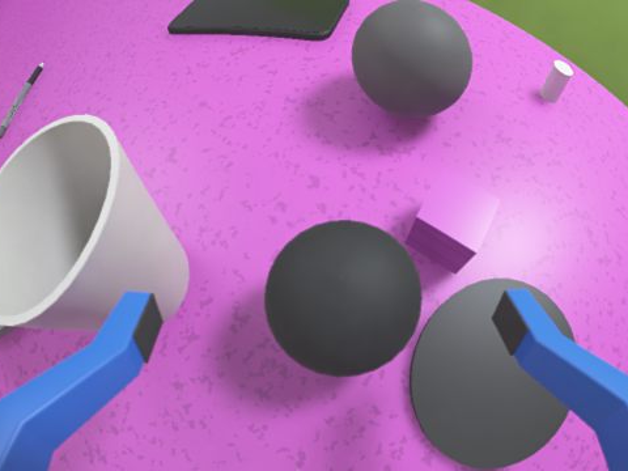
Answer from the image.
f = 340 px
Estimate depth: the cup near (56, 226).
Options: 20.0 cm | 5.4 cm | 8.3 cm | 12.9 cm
12.9 cm
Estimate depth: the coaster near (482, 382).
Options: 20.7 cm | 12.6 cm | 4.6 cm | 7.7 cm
12.6 cm
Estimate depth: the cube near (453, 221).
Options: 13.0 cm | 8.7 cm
13.0 cm
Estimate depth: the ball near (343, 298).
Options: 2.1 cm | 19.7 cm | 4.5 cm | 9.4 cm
9.4 cm
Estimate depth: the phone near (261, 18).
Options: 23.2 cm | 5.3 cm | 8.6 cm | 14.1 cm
23.2 cm
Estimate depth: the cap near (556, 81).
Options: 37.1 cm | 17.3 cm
17.3 cm
